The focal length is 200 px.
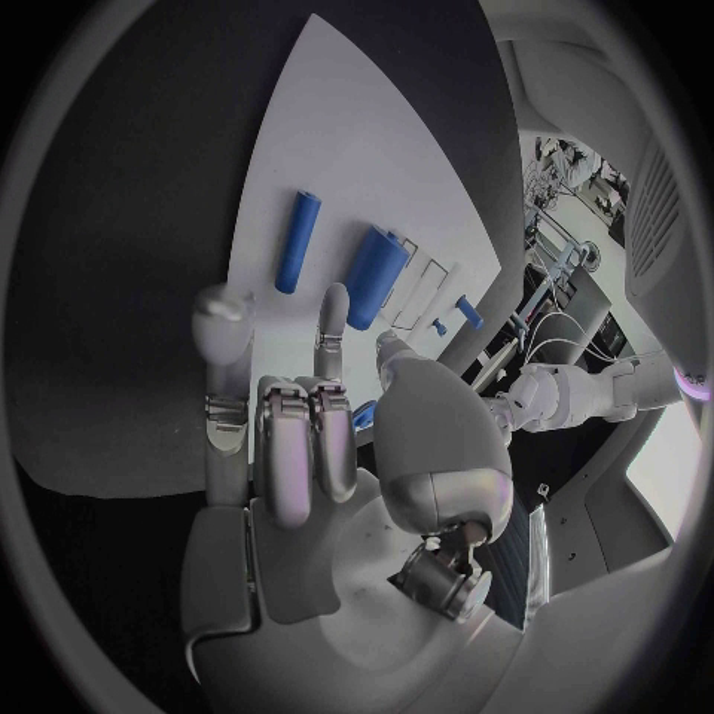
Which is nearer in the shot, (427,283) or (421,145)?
(421,145)

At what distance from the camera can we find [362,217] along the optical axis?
0.409 feet

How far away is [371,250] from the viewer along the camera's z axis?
12.2 centimetres

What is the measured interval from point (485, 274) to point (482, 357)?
1.39m

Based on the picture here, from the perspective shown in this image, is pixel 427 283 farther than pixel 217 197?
Yes

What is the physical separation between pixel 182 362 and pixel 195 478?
0.20 m

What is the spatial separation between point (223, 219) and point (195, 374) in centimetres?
10.5

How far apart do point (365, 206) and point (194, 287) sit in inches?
4.67

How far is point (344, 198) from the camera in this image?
0.363ft

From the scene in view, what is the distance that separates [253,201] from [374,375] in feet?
0.74

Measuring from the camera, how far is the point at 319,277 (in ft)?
0.45

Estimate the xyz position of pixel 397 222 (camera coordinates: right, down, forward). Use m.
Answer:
(0.036, -0.083, 0.141)

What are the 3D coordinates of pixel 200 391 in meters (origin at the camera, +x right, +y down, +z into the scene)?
(-0.138, 0.026, 0.150)

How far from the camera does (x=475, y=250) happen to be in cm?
21.9

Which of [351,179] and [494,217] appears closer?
[351,179]

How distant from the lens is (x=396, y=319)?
196 mm

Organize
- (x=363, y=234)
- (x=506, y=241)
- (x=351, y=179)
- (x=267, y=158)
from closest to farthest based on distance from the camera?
(x=267, y=158)
(x=351, y=179)
(x=363, y=234)
(x=506, y=241)

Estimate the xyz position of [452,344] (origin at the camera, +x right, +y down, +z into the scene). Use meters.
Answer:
(0.223, -0.020, 0.409)

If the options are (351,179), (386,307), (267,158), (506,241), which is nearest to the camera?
(267,158)

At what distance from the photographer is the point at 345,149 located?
0.09 metres

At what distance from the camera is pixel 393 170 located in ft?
0.36

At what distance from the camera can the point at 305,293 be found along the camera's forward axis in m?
0.14

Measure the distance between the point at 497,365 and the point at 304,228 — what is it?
1.67 metres
